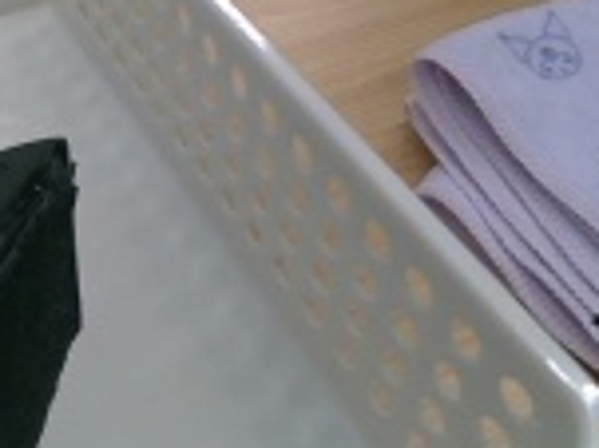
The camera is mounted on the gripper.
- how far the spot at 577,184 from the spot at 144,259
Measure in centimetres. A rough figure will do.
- About 13 cm, straight-line.
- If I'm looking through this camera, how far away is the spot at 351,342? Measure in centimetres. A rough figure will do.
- I'd say 22 cm.
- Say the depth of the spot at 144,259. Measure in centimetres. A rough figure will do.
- Depth: 27 cm.
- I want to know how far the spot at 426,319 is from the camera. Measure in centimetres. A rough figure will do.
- The camera is 19 cm from the spot at 426,319.
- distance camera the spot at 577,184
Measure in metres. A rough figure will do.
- About 0.26 m from the camera.
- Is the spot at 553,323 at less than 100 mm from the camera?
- No
